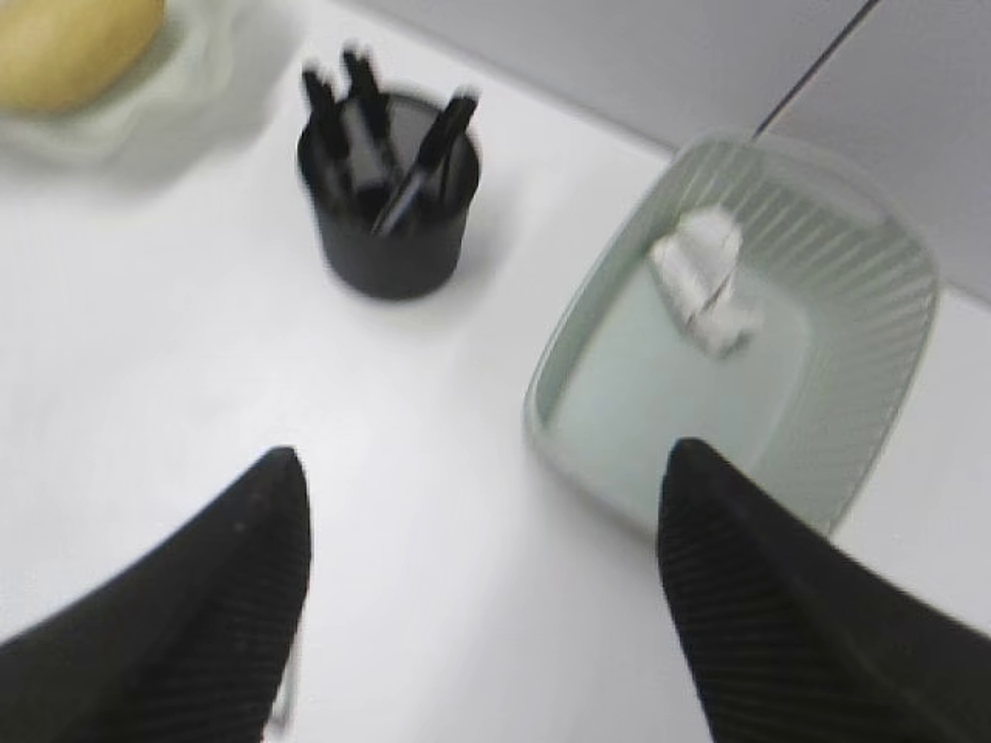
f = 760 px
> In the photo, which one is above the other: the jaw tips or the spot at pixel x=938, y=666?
the jaw tips
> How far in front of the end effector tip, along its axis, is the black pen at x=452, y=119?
~9.4 in
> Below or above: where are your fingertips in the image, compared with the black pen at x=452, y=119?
below
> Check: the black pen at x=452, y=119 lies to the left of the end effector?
yes
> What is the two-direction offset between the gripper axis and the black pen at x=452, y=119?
left by 0.5 in, then up by 1.0 in
